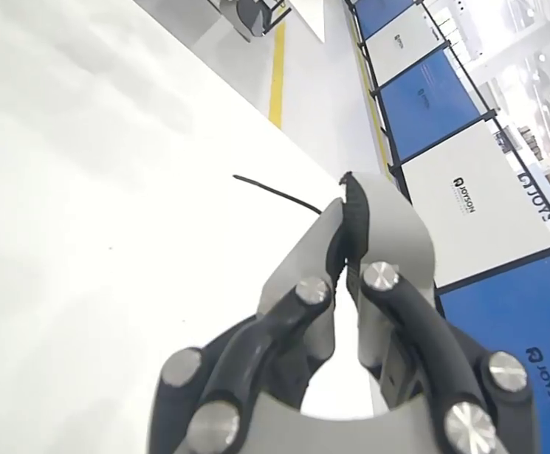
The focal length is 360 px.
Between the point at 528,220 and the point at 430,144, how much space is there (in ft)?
3.82

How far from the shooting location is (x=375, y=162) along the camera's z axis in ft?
9.04

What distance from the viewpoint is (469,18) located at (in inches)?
176.40

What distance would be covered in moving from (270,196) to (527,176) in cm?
246.9

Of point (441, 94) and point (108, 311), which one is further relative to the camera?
point (441, 94)

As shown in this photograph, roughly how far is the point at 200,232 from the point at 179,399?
0.32 meters

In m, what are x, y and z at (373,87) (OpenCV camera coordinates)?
(1.224, -1.685, 3.726)

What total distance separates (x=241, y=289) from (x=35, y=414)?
190 millimetres

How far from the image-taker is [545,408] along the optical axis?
5.204 ft

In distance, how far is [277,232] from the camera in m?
0.48

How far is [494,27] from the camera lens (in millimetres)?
4616

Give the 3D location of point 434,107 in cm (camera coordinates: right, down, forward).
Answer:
(160.8, -119.6, 296.7)

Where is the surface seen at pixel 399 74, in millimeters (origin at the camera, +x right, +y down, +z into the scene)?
(1469, -1767, 3507)

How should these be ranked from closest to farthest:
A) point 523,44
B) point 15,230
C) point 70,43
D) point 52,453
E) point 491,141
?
point 52,453
point 15,230
point 70,43
point 491,141
point 523,44

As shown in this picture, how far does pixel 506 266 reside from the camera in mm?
2010

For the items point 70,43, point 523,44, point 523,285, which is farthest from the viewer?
point 523,44

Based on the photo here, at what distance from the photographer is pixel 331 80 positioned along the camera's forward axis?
9.078ft

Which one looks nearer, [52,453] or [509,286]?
[52,453]

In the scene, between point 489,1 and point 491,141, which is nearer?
point 491,141

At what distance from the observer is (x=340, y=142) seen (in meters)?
2.37

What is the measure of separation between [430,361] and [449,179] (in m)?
2.94

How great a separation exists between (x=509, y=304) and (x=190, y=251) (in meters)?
2.29

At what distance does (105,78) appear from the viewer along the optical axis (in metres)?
0.38
